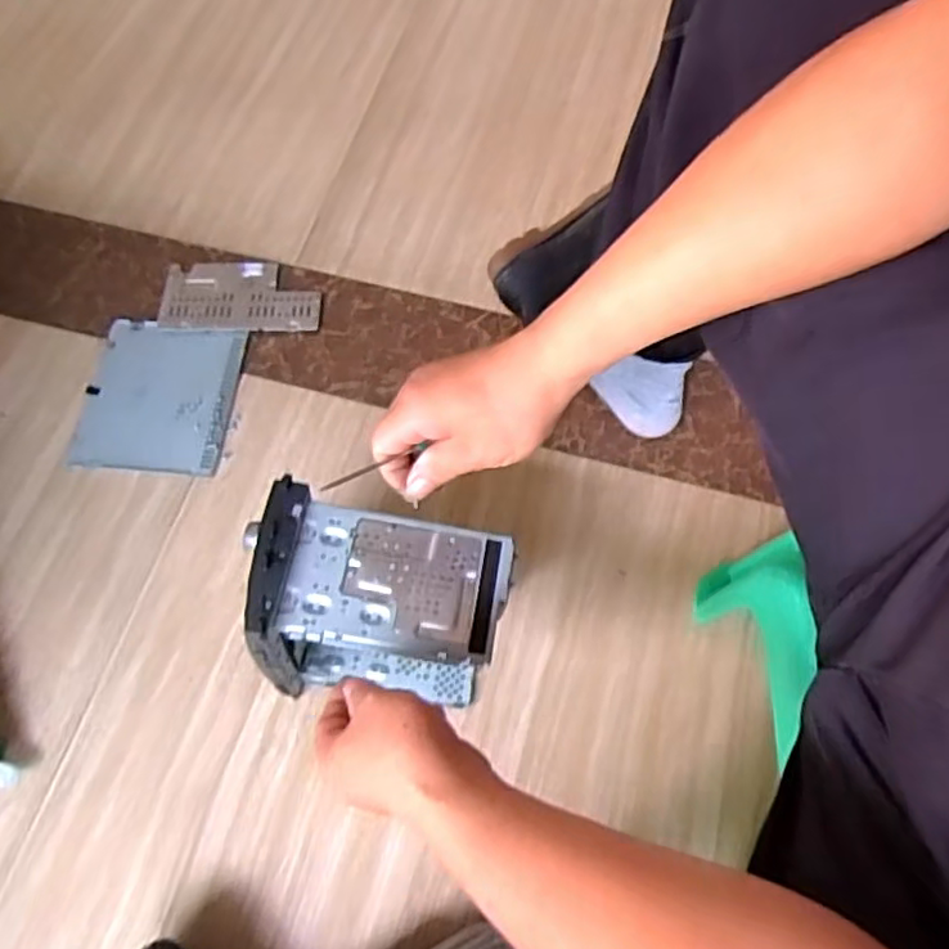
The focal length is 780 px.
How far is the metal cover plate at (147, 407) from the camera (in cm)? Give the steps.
Edges: (173, 328), (143, 471)
Actual size ≈ 15.8 cm
Apparent size = √((173 − 143)² + (471 − 328)²) = 146 px
Depth = focal length × actual size ÷ apparent size = 780 × 15.8 ÷ 146 = 84.4 cm
